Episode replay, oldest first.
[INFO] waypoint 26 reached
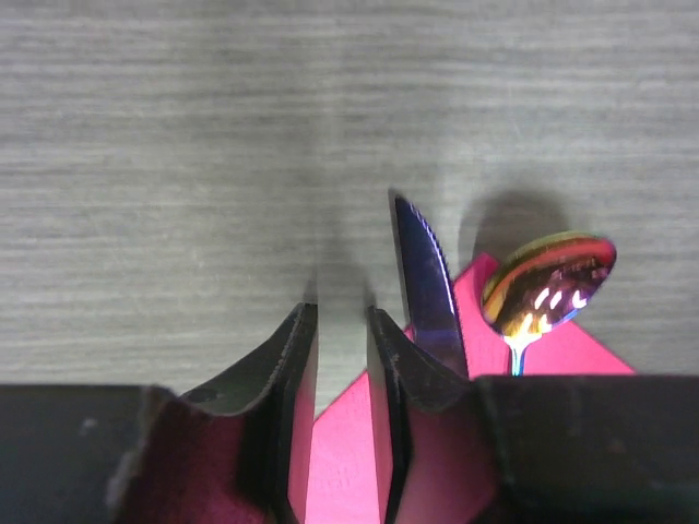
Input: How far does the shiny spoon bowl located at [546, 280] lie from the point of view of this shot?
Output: 4.8 inches
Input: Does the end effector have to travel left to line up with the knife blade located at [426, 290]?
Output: nope
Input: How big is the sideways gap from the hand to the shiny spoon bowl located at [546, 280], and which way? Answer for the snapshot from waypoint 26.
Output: 2.3 inches right
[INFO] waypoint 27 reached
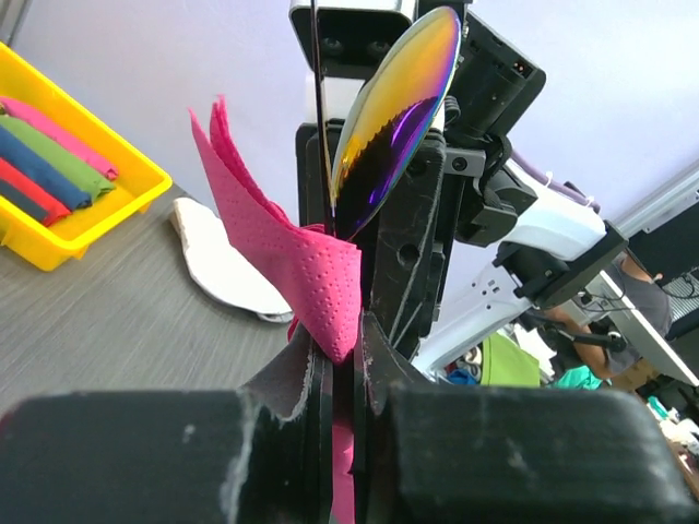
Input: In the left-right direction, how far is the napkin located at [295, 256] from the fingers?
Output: 0.3 inches left
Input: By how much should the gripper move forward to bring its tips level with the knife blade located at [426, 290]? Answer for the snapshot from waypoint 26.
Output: 0.3 inches
